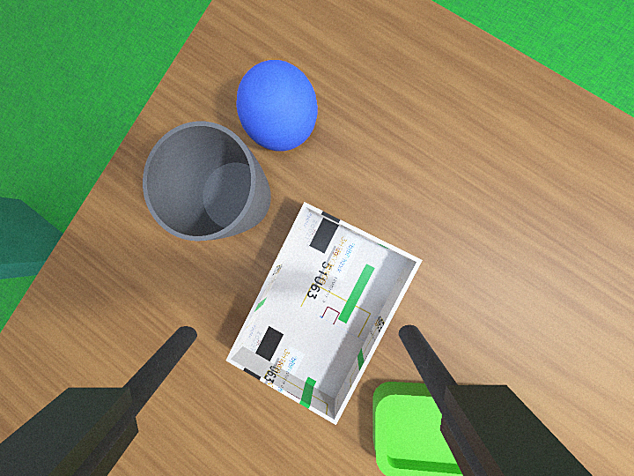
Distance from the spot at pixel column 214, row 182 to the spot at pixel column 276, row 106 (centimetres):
8.8 centimeters
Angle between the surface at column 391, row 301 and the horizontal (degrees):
88°
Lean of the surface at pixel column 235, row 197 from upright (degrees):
90°
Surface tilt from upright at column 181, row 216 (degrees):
7°
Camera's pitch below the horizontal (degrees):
84°
